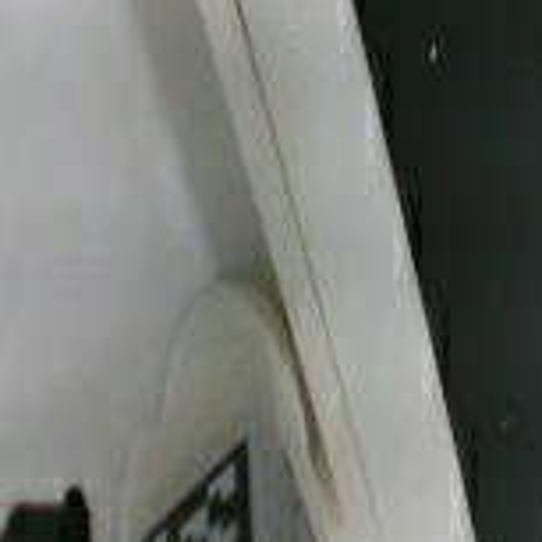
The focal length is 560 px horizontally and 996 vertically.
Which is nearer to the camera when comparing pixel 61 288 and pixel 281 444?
pixel 281 444

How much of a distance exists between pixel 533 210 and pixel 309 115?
76 millimetres

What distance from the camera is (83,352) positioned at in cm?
14.3

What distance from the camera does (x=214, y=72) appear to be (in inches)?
5.34

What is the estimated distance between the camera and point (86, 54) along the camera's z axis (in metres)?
0.132

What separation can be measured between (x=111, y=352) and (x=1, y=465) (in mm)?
32

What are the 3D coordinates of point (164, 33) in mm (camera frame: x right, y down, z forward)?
(-25, -32, 133)

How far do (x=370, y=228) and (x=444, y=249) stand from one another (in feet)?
0.140

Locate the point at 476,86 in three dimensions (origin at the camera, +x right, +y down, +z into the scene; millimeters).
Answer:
(54, -27, 145)

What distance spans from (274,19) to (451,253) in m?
0.070

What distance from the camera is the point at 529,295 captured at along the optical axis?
0.157m

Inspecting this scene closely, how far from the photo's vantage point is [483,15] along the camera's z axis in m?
0.142

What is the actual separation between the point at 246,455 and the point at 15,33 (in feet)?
0.266

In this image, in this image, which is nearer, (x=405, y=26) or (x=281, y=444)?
(x=281, y=444)

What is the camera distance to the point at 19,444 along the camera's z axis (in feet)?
0.477

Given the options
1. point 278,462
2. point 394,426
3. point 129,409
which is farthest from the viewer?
point 129,409

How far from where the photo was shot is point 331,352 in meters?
0.122

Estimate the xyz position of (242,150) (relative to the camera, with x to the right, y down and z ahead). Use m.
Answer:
(-0.006, -0.014, 0.113)

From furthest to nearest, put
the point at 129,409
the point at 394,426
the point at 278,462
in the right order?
1. the point at 129,409
2. the point at 394,426
3. the point at 278,462

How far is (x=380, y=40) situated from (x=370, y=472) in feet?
0.199

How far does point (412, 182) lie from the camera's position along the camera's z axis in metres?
0.148

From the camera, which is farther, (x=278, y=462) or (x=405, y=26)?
(x=405, y=26)

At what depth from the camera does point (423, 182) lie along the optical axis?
148 millimetres
